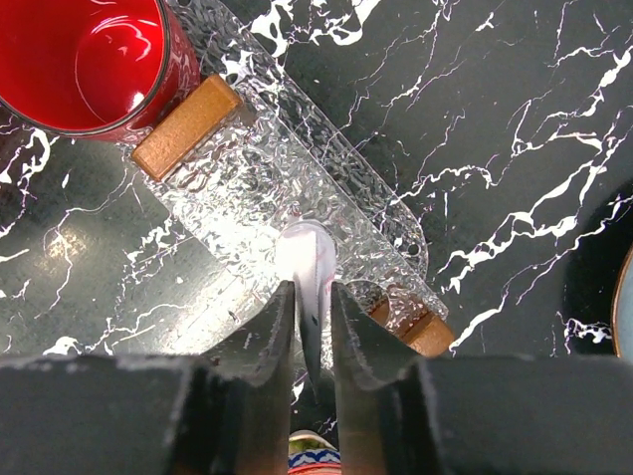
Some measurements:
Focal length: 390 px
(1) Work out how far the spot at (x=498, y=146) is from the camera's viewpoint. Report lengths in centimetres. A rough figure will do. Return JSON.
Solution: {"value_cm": 28}
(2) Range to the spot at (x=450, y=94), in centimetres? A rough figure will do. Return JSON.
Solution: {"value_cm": 28}
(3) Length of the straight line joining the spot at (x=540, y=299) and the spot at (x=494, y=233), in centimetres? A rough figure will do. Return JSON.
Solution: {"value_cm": 7}
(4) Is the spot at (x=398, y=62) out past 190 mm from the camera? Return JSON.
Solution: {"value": true}
